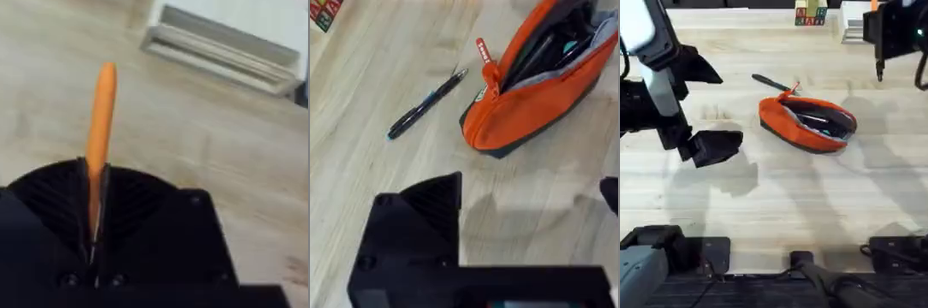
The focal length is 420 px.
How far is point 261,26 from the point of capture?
494 mm

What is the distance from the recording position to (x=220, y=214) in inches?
18.76

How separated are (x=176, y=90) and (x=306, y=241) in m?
0.223

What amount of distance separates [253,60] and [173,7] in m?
0.116

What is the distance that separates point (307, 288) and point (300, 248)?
42 millimetres

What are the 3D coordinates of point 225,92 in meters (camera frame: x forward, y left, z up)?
(0.520, -0.085, 0.075)

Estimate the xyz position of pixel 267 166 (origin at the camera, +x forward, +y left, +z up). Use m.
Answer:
(0.510, -0.129, -0.014)

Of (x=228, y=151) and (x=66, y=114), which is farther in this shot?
(x=228, y=151)

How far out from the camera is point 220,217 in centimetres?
47.5

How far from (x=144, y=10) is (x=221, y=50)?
0.107 meters

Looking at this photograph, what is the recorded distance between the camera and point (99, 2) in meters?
0.501

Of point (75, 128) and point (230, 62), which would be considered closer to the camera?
point (75, 128)

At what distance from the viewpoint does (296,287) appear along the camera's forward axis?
1.585 ft

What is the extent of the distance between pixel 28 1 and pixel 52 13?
1.24 inches

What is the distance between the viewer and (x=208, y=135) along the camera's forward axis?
1.631 feet

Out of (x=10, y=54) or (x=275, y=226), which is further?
(x=275, y=226)

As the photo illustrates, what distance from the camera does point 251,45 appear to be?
49.7 cm

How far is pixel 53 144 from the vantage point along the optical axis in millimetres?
437

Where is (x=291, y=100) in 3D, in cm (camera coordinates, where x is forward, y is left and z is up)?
(54.4, -16.7, 6.7)

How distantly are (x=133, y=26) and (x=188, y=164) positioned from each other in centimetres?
18.1

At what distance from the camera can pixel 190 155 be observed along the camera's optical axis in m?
0.484
